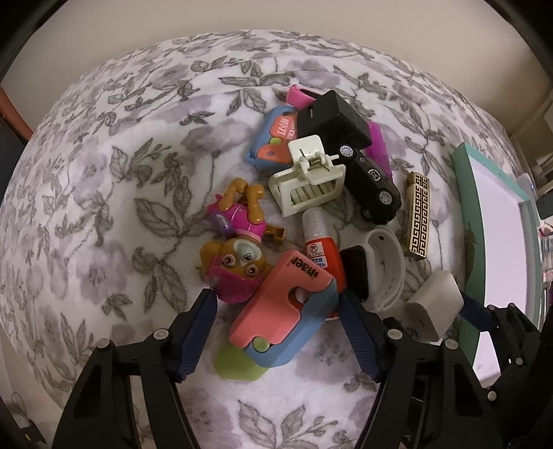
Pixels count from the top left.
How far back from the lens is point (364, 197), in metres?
0.145
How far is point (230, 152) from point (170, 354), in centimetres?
16.1
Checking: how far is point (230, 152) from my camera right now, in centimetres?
17.3
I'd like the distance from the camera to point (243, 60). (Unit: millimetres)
220
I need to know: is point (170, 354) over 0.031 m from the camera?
yes
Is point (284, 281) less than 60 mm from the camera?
no
